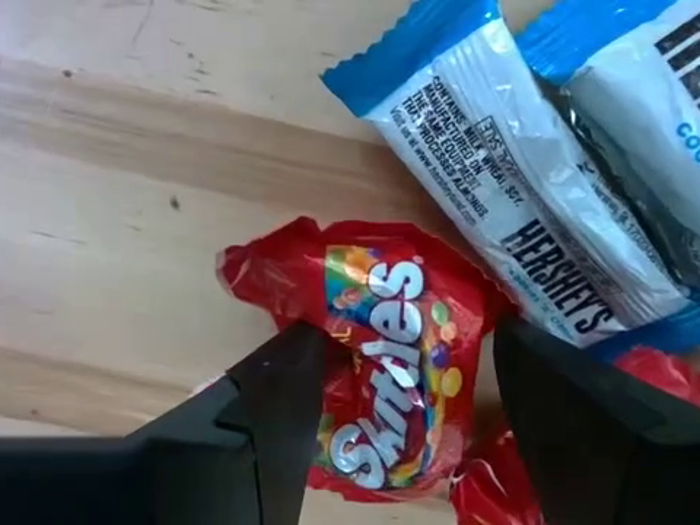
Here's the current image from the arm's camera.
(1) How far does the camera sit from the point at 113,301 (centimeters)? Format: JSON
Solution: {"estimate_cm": 12.5}
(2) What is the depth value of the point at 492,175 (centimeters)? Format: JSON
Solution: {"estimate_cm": 8.5}
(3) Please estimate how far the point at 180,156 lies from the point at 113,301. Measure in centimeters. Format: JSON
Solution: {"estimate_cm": 4.4}
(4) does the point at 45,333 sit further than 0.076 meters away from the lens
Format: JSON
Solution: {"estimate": true}
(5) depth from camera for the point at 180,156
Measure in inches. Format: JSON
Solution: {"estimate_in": 4.3}
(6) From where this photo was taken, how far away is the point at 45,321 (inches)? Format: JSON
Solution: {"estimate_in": 5.1}
